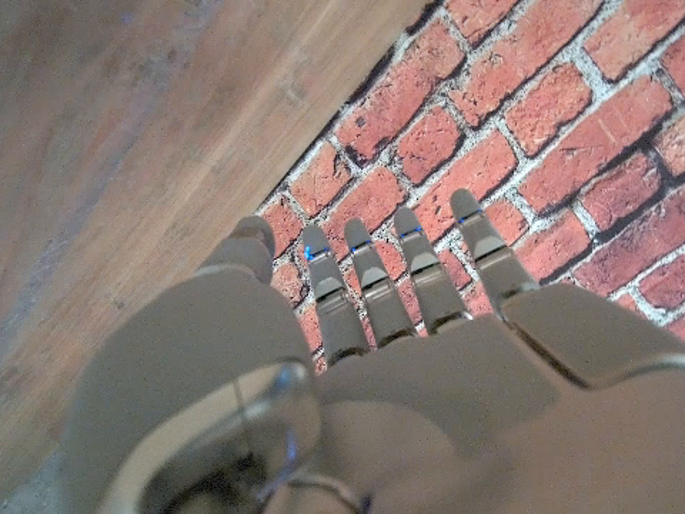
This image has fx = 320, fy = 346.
Guess how far the brick wall at (658, 159) is from the lens. Use millimetres.
357

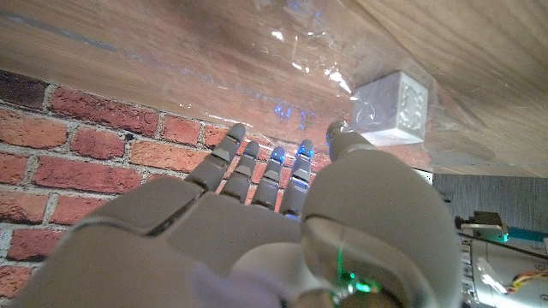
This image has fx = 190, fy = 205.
Guess how far the wrinkled sheet at (291, 59) is from the lens. Use millimetres.
186

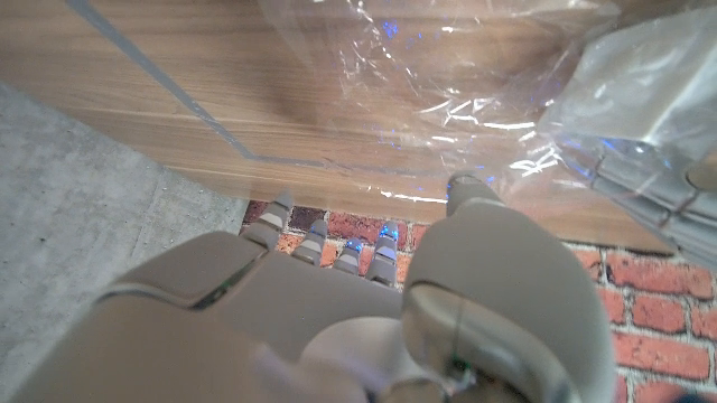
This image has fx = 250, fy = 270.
Guess how far the point at (571, 65) is from the lens. Use millimetres.
149

